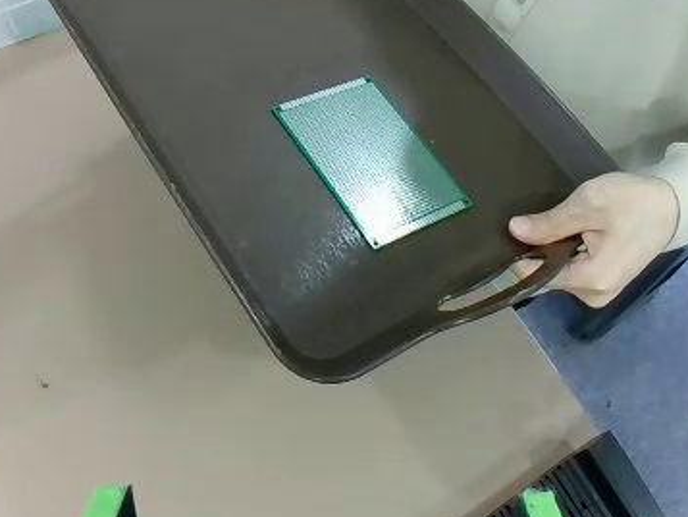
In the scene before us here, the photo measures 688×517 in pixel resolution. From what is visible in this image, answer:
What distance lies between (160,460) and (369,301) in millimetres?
254

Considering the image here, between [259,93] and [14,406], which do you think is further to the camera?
[14,406]

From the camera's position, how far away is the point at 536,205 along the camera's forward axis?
0.46m

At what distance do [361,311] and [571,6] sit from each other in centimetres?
31.0

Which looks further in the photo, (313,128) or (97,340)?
(97,340)

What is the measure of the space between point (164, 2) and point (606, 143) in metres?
0.38

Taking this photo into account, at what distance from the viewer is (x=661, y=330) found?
1.73 m

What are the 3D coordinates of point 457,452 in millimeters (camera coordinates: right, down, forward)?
(101, 168, 585)

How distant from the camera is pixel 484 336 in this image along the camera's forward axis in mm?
641

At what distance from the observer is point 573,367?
1634mm

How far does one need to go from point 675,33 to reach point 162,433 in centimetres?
51.6

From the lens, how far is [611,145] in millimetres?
569

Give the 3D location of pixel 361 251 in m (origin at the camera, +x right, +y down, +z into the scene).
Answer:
(0.011, -0.004, 0.417)

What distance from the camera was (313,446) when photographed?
0.57 meters

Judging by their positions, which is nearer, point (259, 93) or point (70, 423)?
point (259, 93)

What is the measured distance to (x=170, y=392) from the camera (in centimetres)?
56.3

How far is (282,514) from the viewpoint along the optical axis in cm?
53.5
